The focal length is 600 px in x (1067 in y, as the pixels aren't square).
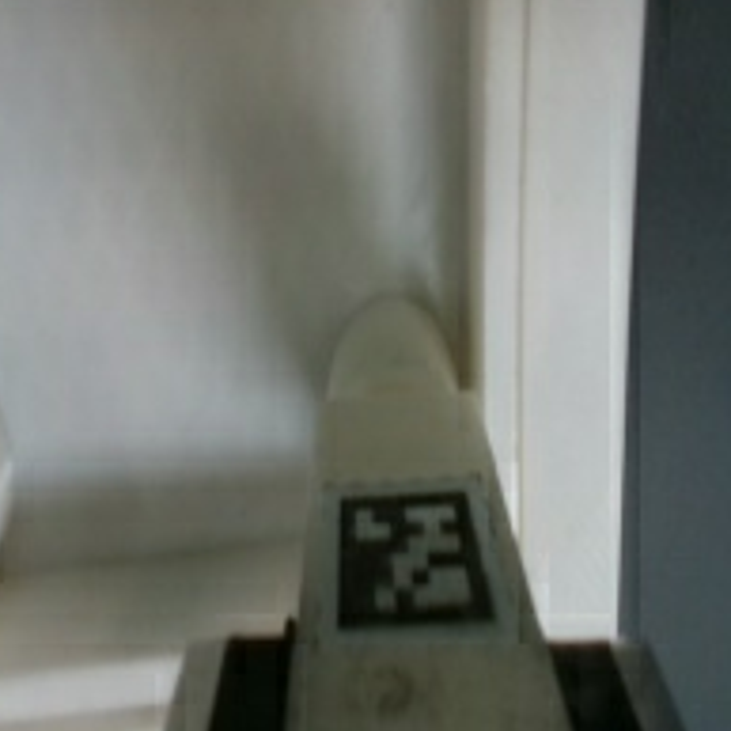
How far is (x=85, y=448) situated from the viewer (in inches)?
5.84

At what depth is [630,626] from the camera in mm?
160

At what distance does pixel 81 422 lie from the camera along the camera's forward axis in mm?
147

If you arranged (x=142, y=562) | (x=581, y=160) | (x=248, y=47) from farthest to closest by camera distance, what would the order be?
(x=142, y=562), (x=248, y=47), (x=581, y=160)

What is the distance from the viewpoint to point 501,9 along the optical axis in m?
0.103

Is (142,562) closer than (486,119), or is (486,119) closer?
(486,119)

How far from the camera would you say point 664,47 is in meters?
0.132

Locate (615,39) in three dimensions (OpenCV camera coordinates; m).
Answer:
(0.043, -0.032, 0.104)

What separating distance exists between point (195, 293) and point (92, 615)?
1.89 inches

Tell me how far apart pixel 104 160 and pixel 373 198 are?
0.198 ft

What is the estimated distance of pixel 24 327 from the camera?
14.3cm

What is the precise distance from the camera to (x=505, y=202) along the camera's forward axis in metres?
0.109

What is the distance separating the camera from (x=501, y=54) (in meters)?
0.104

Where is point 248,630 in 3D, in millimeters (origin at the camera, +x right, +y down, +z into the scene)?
(-26, 33, 132)

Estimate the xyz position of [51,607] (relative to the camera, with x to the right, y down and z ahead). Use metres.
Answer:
(-0.074, 0.032, 0.142)

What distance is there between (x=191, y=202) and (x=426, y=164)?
0.053 meters

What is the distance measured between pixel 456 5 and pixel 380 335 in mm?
42

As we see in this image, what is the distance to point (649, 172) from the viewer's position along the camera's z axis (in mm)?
137

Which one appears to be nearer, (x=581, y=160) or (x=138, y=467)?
(x=581, y=160)

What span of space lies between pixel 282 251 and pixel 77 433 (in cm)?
5.7

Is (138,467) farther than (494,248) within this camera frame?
Yes

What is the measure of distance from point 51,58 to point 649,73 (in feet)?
0.431

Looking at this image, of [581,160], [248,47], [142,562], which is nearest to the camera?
[581,160]
